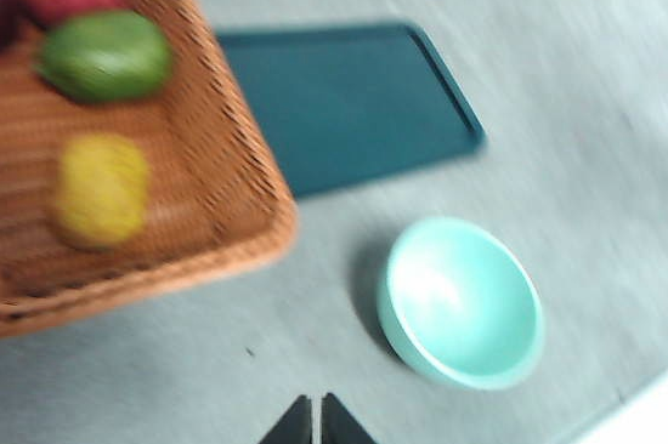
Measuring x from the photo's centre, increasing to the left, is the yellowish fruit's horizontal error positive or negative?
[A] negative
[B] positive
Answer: B
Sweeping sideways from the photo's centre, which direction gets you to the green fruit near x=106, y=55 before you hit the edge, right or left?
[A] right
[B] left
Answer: B
